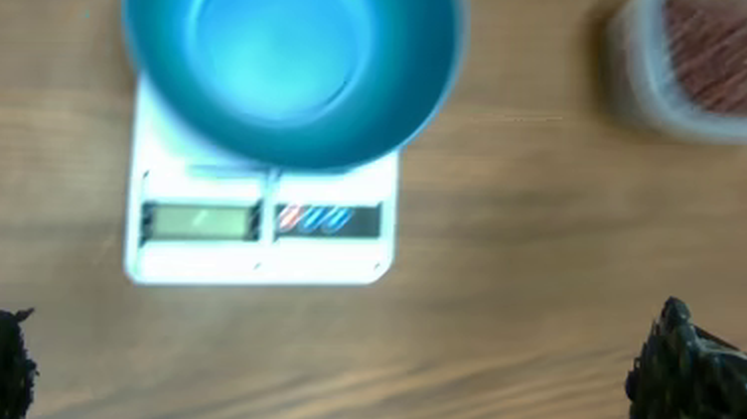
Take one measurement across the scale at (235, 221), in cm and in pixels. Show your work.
Real size ≈ 15.6 cm
Edge pixels: (129, 179), (397, 198)
Size in the image = √((397 − 129)² + (198 − 179)²) = 269 px
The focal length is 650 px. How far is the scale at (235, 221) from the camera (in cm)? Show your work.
Depth = focal length × real size / size in the image = 650 × 15.6 / 269 = 37.7 cm
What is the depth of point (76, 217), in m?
0.362
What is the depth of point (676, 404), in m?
0.090
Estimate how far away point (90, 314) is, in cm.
35.6
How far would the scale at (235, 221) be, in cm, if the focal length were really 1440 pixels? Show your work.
Depth = focal length × real size / size in the image = 1440 × 15.6 / 269 = 83.5 cm
